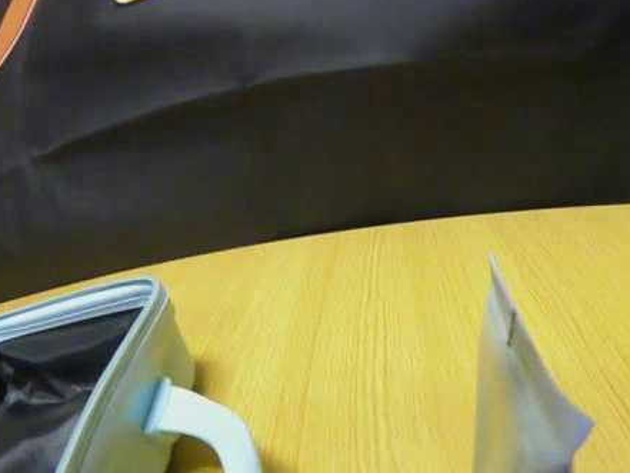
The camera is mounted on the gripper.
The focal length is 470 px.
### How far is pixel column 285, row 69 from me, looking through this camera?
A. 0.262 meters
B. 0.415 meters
B

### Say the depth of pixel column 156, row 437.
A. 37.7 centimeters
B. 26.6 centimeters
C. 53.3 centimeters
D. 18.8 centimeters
D

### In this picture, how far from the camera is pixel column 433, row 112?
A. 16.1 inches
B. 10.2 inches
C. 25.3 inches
A

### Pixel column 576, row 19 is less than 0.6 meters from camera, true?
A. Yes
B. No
A

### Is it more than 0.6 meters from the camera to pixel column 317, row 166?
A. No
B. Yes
A

